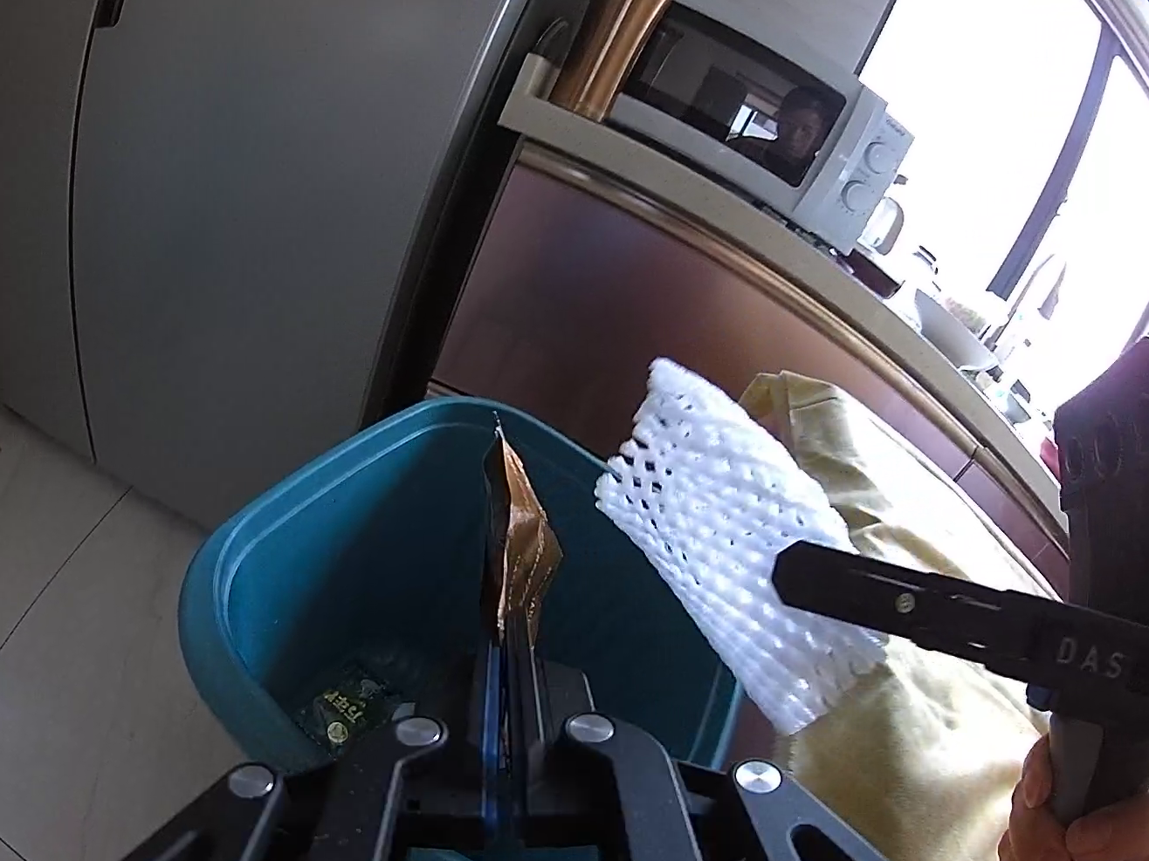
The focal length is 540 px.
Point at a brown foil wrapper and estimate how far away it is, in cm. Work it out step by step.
Position in the image: (524, 550)
Edge pixels: (488, 534), (555, 535)
Apparent span = √((555 - 488)² + (535 - 534)²) = 67 px
Physical span ≈ 1.7 cm
Distance = focal length · physical span / apparent span = 540 · 1.7 / 67 = 13.7 cm
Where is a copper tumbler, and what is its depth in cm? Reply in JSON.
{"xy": [611, 39], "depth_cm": 40.6}
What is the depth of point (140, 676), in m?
0.661
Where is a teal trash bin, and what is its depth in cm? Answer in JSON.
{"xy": [363, 547], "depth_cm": 26.6}
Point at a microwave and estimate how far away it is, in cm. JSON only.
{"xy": [727, 94], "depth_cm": 52.0}
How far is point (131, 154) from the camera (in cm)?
43.3
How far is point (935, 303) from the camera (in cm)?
57.1
